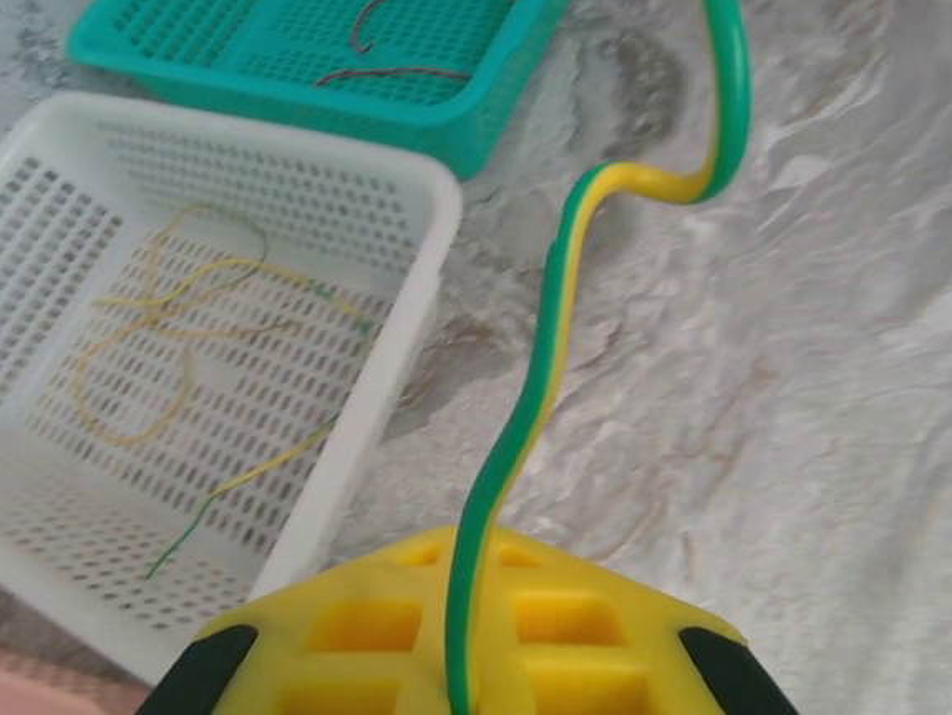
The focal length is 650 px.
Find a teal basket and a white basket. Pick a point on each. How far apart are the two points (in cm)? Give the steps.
Teal basket: at (226, 14), depth ≈ 57.1 cm
White basket: at (63, 515), depth ≈ 36.0 cm
Difference in the image plane ≈ 37.9 cm
Depth difference = 57.1 − 36.0 = 21.1 cm
Distance = √(difference in the image plane² + depth difference²) = √(37.9² + 21.1²) = 43.4 cm
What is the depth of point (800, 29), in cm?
43.6
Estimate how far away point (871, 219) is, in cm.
36.6
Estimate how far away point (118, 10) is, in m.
0.497
